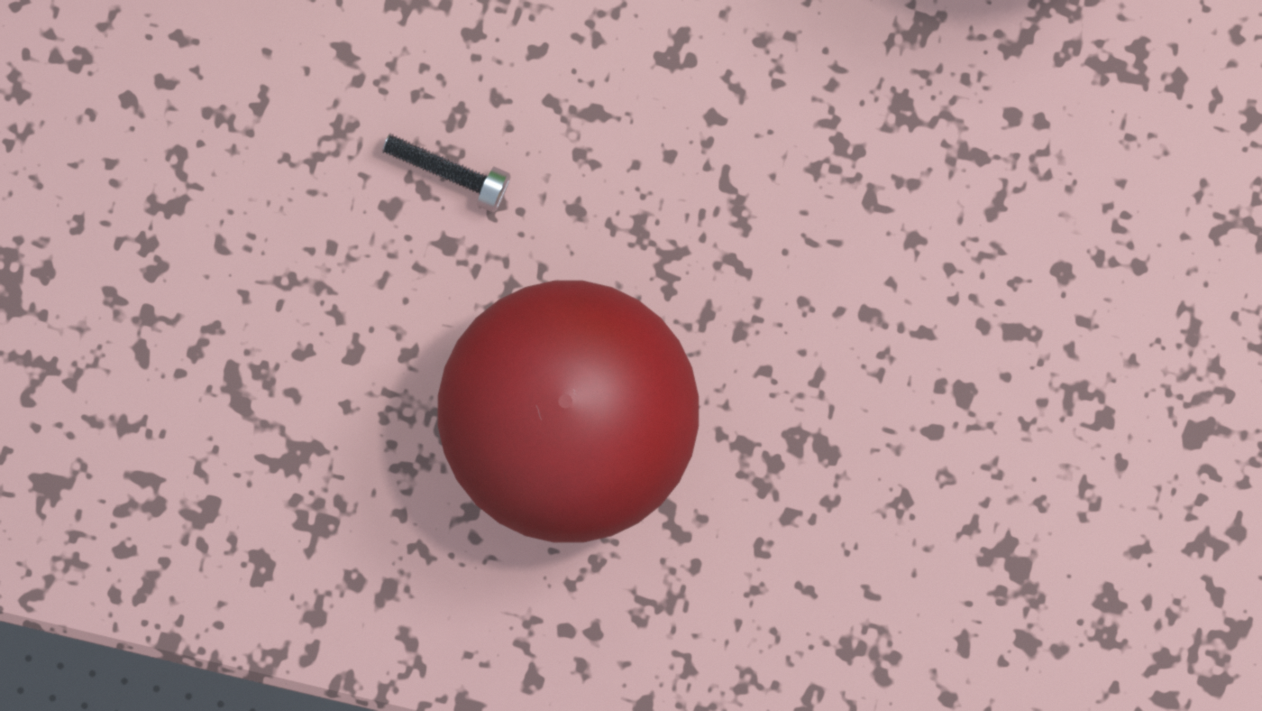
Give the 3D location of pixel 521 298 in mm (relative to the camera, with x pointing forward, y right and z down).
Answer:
(1062, -23, -12)

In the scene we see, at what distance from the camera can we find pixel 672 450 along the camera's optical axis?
105.7 cm

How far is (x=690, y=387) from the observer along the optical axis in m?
1.06

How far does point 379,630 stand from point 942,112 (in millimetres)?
170

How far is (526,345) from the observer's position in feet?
3.44

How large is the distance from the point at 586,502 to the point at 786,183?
0.321 ft

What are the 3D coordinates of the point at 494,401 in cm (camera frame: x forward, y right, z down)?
(104.9, -2.9, 1.0)

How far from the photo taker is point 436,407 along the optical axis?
1.10m

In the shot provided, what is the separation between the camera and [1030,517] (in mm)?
1098

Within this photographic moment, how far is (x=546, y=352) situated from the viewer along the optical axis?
1.05 metres

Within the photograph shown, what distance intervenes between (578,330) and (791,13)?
0.10 m

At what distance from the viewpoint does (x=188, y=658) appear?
1.10 meters

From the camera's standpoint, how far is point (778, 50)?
3.634 ft

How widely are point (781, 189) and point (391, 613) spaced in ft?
0.42

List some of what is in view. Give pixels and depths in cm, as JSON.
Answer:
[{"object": "ball", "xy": [568, 411], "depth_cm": 104.4}]
